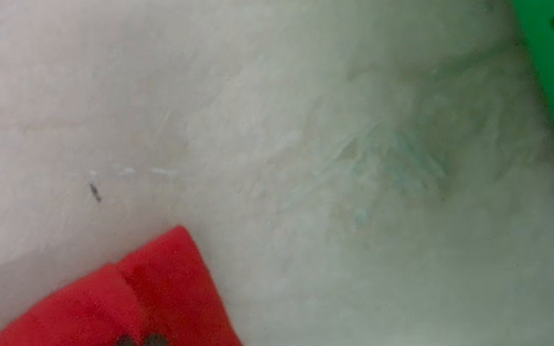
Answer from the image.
How much distance lies between point column 164, row 185 and point column 119, row 263, point to point (cm)? Round it.

2

Tell me how far it is between point column 93, row 281 and point column 530, row 143. (in cm) Round it.

11

Which is at less depth: point column 76, row 112 or point column 530, row 143?

point column 76, row 112

How far is point column 25, row 63 to point column 191, row 340 (cm)? Round it.

8

camera to point column 164, row 185 distance pls
(in cm) Round it.

11

Estimate how far from the lens point column 93, row 281 is. (in cm) Round it.

10

is the camera less than 20 centimetres away from point column 191, row 340
Return a boolean.

true

